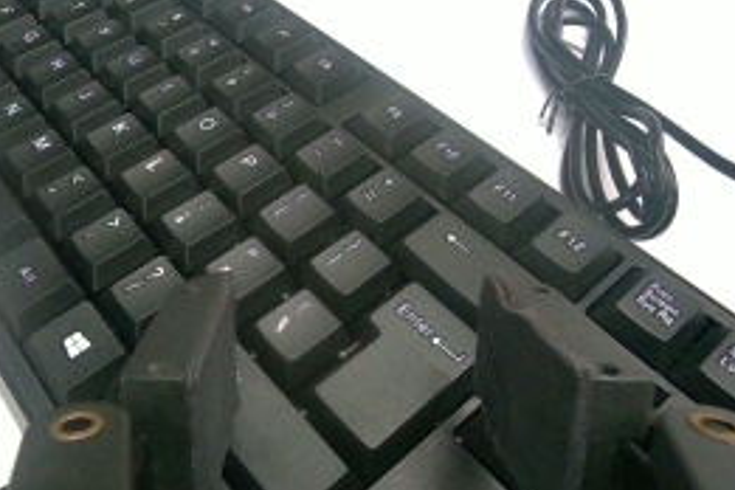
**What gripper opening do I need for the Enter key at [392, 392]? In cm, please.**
About 2.0 cm

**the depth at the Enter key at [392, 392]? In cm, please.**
About 11.9 cm

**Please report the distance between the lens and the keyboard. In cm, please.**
About 16.2 cm

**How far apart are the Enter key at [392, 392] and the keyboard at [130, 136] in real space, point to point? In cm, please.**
About 9.7 cm

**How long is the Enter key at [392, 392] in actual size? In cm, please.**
About 3.4 cm

